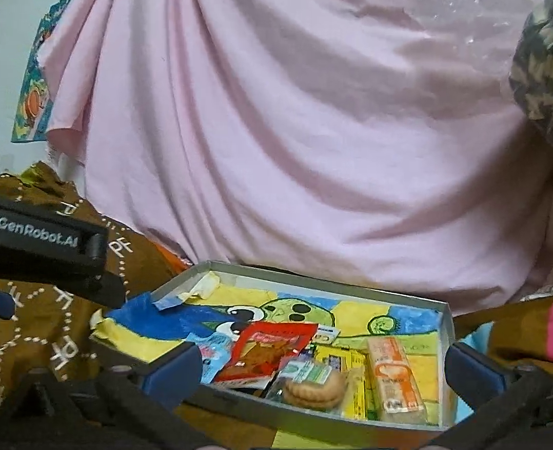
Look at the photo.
(1) Could you estimate how far the orange bar at (395, 382) is from the camera, in centimetres?
Solution: It's 28.7 cm away.
(2) Distance between the orange bar at (395, 382) and the point at (254, 310) please
Use centimetres.
Solution: The distance is about 23.6 cm.
(3) Going by depth from the camera, is the light blue packet at (212, 349) the nearer one relative to the point at (517, 248)?
Solution: yes
(4) From where this photo was taken, how far away is the red packet at (269, 349), in centimetres?
Solution: 37.4 cm from the camera.
(5) Tell me the distance between the camera and the point at (254, 310). Use centimetres.
Solution: The camera is 48.6 cm from the point at (254, 310).
